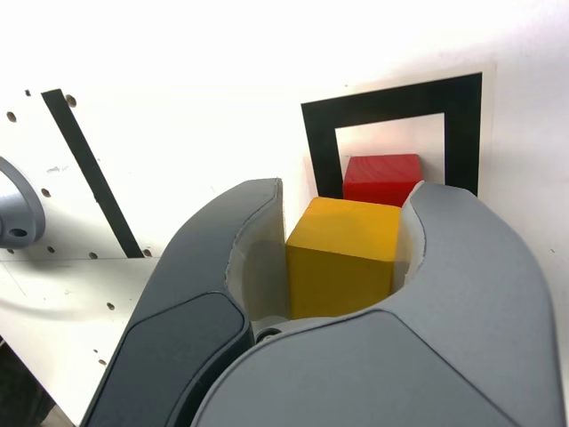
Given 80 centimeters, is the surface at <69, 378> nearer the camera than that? Yep.
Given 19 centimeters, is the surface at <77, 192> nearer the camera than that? Nope.
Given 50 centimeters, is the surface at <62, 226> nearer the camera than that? Yep.
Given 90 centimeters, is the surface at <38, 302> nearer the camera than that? Yep.
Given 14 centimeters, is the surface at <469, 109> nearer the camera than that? Nope.
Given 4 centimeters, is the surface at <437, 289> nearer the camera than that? Nope.
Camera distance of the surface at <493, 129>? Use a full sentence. The camera sees the surface at <493, 129> at a depth of 18.9 centimeters.
